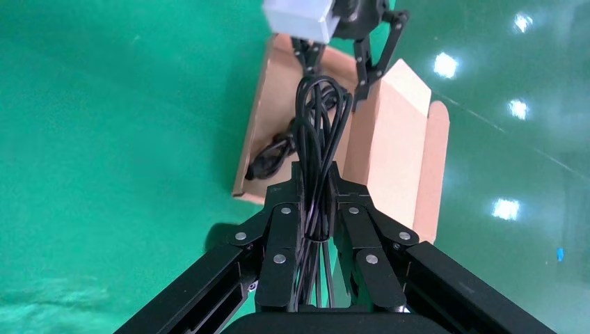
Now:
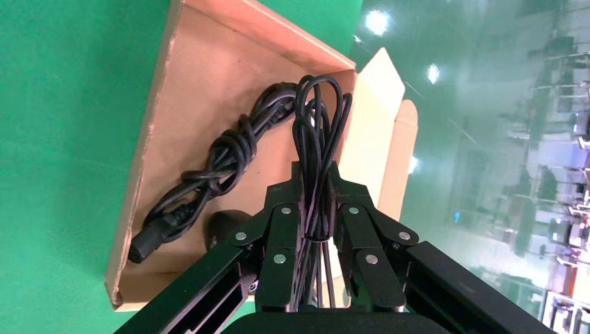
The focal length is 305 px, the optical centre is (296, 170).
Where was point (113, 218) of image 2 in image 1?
[237, 160]
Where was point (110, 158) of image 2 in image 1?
[237, 127]
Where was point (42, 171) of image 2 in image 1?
[208, 131]
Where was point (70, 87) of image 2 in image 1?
[221, 91]
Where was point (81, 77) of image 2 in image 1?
[226, 86]
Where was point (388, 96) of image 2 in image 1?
[414, 96]
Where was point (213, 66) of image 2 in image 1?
[290, 79]
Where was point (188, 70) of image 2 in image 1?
[276, 82]
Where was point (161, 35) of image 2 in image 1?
[262, 65]
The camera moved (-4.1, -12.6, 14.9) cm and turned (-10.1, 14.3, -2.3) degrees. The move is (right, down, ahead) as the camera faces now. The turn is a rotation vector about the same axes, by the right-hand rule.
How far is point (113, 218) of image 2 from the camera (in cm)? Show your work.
Same point in image 1: (237, 160)
Lens distortion: small
Corrected for the turn = (237, 160) rotated by (10.1, -14.3, 2.3) degrees = (151, 97)
Shift in y = 97 − 218 = -121 px
Pixels from centre = 97 − 170 = -73 px
Depth = (focal length × move down − pixels from centre × move ahead) ÷ shift = (305 × (-12.6) − (-73) × 14.9) ÷ (-121) = (-3843 − (-1087.7)) ÷ (-121) = -2755.3 ÷ (-121) = 22.8 cm
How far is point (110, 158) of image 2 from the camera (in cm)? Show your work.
Same point in image 1: (237, 127)
Lens distortion: small
Corrected for the turn = (237, 127) rotated by (10.1, -14.3, 2.3) degrees = (150, 59)
Shift in y = 59 − 158 = -99 px
Pixels from centre = 59 − 170 = -111 px
Depth = (focal length × move down − pixels from centre × move ahead) ÷ shift = (305 × (-12.6) − (-111) × 14.9) ÷ (-99) = (-3843 − (-1653.9)) ÷ (-99) = -2189.1 ÷ (-99) = 22.1 cm
